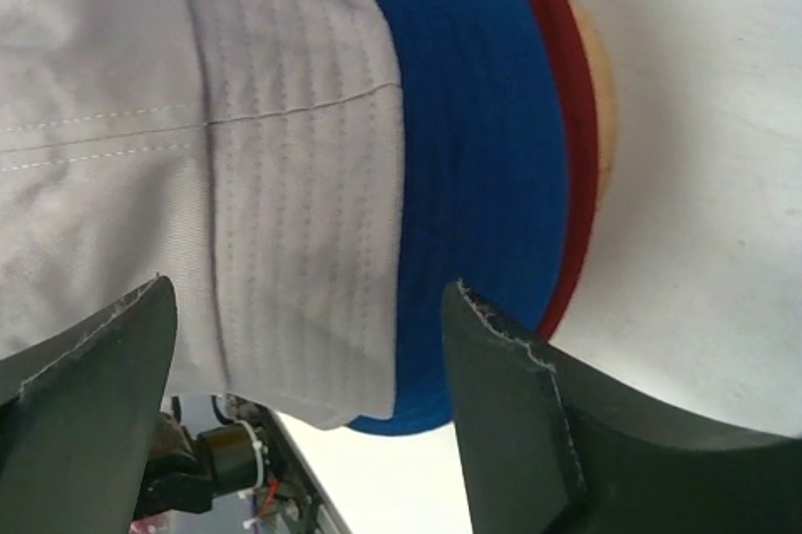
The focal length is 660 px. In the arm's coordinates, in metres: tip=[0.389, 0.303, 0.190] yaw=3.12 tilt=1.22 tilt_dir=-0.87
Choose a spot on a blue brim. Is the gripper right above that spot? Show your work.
Blue brim: pixel (486, 208)
Spot straight below the gripper: (735, 248)
Error right in the image ~ -0.010 m
Error up in the image ~ 0.017 m
Image right, in the arm's axes = (cos(yaw), sin(yaw)) = (cos(3.12), sin(3.12)) = (-1.000, 0.022)
Image up, in the arm's axes = (-sin(yaw), cos(yaw)) = (-0.022, -1.000)
Move = error right * image right + error up * image up = -0.010 * (-1.000, 0.022) + 0.017 * (-0.022, -1.000) = (0.010, -0.017) m
New position = tip + move = (0.389, 0.303) + (0.010, -0.017) = (0.399, 0.286) m
Distance to move = sqrt(0.010**2 + (-0.017)**2) = 0.01972 m
Lined up (within 0.02 m)? 0.01972 < 0.02, so yes
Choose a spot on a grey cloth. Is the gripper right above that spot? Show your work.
Grey cloth: pixel (124, 91)
Spot straight below the gripper: (735, 248)
Error right in the image ~ -0.032 m
Error up in the image ~ 0.046 m
Image right, in the arm's axes = (cos(yaw), sin(yaw)) = (cos(3.12), sin(3.12)) = (-1.000, 0.022)
Image up, in the arm's axes = (-sin(yaw), cos(yaw)) = (-0.022, -1.000)
Move = error right * image right + error up * image up = -0.032 * (-1.000, 0.022) + 0.046 * (-0.022, -1.000) = (0.031, -0.047) m
New position = tip + move = (0.389, 0.303) + (0.031, -0.047) = (0.420, 0.256) m
Distance to move = sqrt(0.031**2 + (-0.047)**2) = 0.056 m
Lined up (within 0.02 m)? 0.056 >= 0.02, so no
